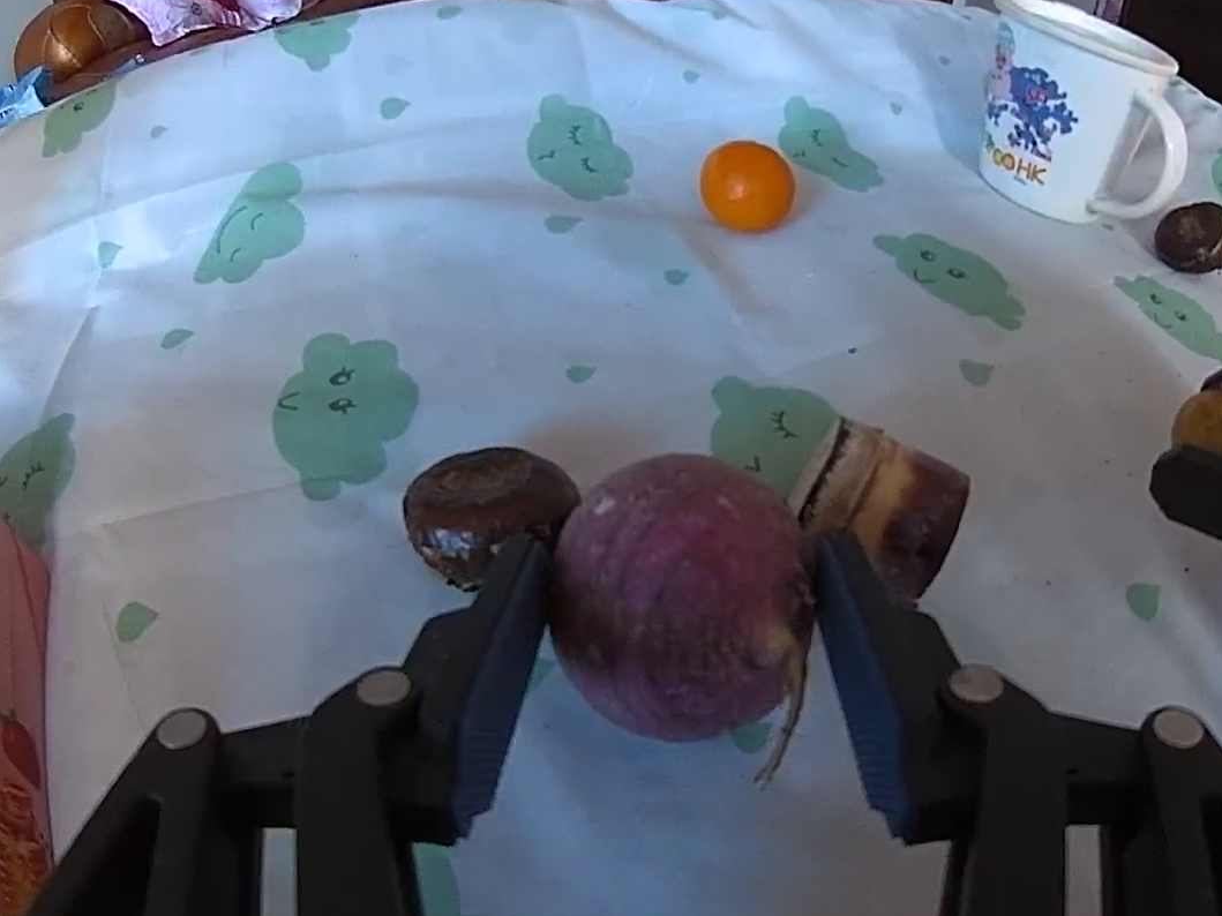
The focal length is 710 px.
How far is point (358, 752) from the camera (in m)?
0.064
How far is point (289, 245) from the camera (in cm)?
24.4
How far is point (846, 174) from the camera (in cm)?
31.9
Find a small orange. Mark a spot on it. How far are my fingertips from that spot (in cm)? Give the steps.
Where the fingertips would meet: at (679, 556), depth ≈ 13.1 cm
Small orange: at (748, 185), depth ≈ 25.7 cm
Forward = object depth - fingertip depth = 25.7 - 13.1 = 12.6 cm
Right of the fingertips ≈ 2.5 cm
Down from the fingertips ≈ -10.5 cm
Total distance = √(forward² + right² + down²) = √(12.6² + 2.5² + (-10.5)²) = 16.6 cm
